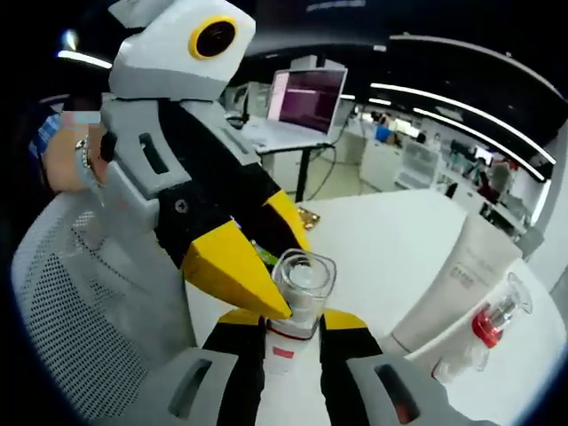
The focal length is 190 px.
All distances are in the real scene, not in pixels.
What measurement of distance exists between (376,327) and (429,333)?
0.09m

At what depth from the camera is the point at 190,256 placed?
5.4cm

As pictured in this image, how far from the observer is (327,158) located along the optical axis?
3.43 meters

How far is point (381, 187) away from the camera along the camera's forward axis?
98.02 inches

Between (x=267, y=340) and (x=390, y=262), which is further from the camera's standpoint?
(x=390, y=262)

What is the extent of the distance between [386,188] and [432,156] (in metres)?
1.05

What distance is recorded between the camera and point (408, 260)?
325mm

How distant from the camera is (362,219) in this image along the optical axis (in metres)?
0.43

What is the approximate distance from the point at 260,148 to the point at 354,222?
0.28 m

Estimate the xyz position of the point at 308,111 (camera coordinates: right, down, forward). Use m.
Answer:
(0.042, -0.363, 0.541)

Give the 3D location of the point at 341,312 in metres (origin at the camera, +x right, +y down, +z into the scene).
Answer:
(0.026, 0.052, 0.097)

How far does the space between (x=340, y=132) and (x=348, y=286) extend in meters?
3.04

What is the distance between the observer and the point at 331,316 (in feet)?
0.31

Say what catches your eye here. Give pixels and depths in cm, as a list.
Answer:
- laptop (305, 97): 53.0 cm
- bottle (299, 292): 7.5 cm

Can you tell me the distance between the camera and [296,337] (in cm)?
8.3

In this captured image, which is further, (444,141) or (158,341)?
(444,141)

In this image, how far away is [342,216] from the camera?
431 mm

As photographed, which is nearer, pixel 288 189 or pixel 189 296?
pixel 189 296
